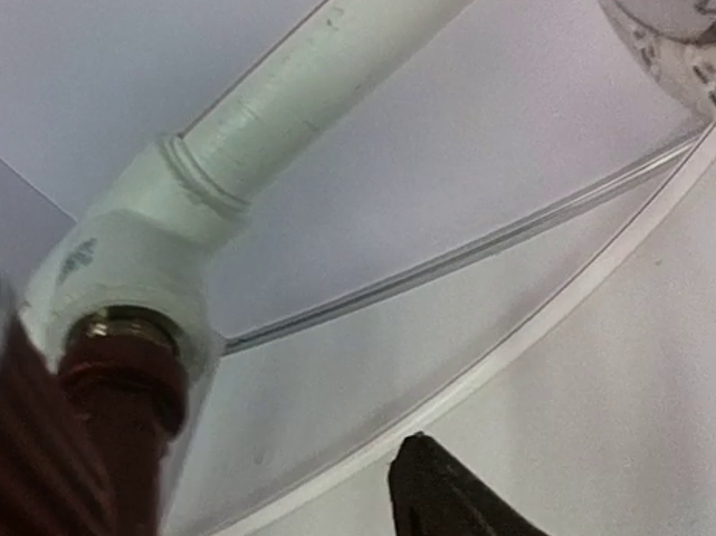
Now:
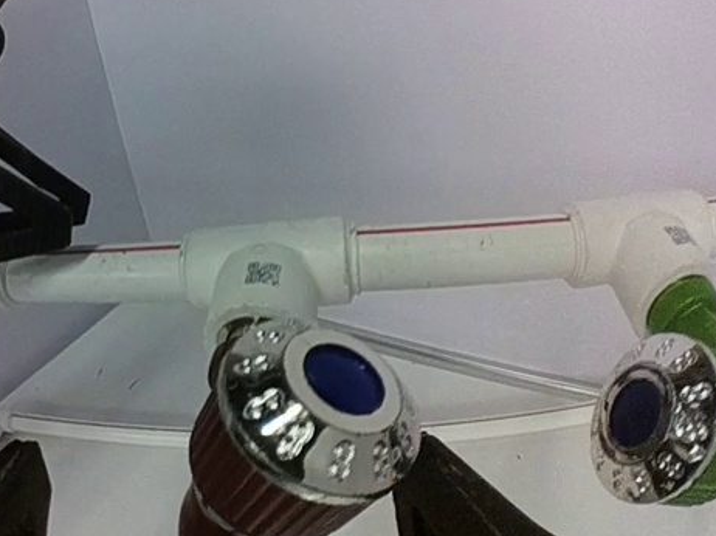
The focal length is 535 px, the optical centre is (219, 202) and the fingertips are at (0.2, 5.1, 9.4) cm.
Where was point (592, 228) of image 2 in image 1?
out of view
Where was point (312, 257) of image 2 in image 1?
[141, 204]
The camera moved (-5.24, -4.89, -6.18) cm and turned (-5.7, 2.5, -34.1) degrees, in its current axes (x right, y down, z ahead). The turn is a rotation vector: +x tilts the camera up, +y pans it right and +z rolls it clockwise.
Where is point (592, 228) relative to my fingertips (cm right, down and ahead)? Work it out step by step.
Same point in image 1: out of view, so can't triangulate
Depth ≈ 16.2 cm
Right of the camera ≈ 13.6 cm
Down from the camera ≈ 0.9 cm
From the fingertips = (right, down, depth) - fingertips = (13.6, 0.9, 16.2) - (0.2, 5.1, 9.4) = (13.4, -4.2, 6.8) cm
Between the fingers? no
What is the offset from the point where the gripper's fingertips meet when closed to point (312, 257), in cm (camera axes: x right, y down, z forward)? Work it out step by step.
Same point in image 1: (141, 204)
Lens distortion: small
Without the rotation = (141, 204) rotated by (5.7, -2.5, 34.1) degrees = (146, 102)
Parallax in x = 146 - 312 = -166 px
Pixels from centre = 146 - 219 = -73 px
Depth = (focal length · move right - pixels from centre · move ahead) / parallax = (535 · (-5.24) - (-73) · (-6.18)) / (-166) = (-2803.4 - 451.14) / (-166) = -3254.54 / (-166) = 19.6 cm
Right of the camera = (x - centre x) · depth / focal length = (312 - 219) · 19.6 / 535 = 3.4 cm
Down from the camera = (y - centre y) · depth / focal length = (257 - 202) · 19.6 / 535 = 2.0 cm
From the fingertips = (right, down, depth) - fingertips = (3.4, 2.0, 19.6) - (0.2, 5.1, 9.4) = (3.2, -3.1, 10.2) cm
Between the fingers? no
